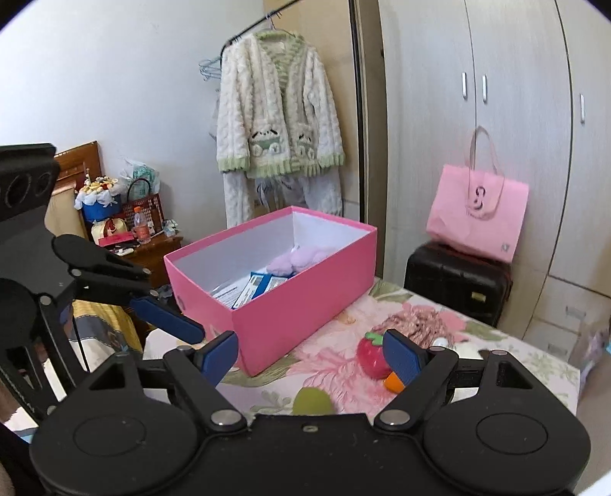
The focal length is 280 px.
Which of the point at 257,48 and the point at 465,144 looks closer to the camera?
the point at 465,144

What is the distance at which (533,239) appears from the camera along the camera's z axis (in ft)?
2.422

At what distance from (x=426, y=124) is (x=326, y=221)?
2.213 ft

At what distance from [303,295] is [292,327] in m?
0.043

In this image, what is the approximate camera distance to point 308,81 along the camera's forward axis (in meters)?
1.077

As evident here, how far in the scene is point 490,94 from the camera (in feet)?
2.253

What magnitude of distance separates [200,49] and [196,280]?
1.483 meters

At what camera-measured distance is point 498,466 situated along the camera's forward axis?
1.14 inches

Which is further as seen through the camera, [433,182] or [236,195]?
[236,195]

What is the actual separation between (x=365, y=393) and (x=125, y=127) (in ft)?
5.145

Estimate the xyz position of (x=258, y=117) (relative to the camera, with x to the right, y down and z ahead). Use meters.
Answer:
(-0.184, -0.512, 1.018)

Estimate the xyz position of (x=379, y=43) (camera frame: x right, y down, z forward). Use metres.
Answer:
(0.347, -0.993, 1.082)

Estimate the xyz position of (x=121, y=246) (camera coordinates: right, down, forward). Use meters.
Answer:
(-0.822, -0.020, 1.087)

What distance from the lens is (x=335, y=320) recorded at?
1.369ft

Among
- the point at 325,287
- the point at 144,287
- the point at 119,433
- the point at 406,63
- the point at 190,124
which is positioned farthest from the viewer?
the point at 190,124

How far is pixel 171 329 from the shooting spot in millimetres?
175

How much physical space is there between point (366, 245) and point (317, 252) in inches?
3.33

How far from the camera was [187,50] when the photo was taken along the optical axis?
1.206 metres

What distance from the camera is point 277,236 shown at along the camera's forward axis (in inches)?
22.36

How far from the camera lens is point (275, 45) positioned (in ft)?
3.169

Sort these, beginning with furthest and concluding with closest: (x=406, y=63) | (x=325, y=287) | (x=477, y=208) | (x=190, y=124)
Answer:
1. (x=190, y=124)
2. (x=406, y=63)
3. (x=477, y=208)
4. (x=325, y=287)

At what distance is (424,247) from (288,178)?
854 mm

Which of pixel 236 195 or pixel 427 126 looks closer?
pixel 427 126
